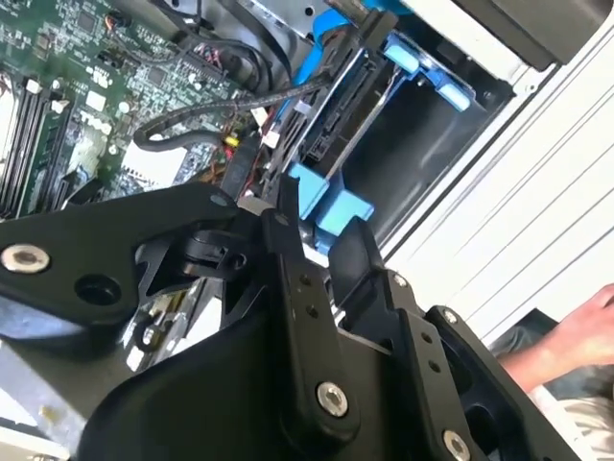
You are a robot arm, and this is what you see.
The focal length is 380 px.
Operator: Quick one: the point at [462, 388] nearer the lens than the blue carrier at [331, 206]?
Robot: yes
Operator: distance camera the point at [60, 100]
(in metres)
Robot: Around 0.302 m.
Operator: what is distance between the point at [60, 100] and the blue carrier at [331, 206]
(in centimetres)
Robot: The distance is about 24.8 cm.
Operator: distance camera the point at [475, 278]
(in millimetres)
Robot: 423 mm.
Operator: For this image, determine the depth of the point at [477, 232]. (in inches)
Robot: Close to 15.5 in.
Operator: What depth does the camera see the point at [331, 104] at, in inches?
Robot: About 7.6 in from the camera.
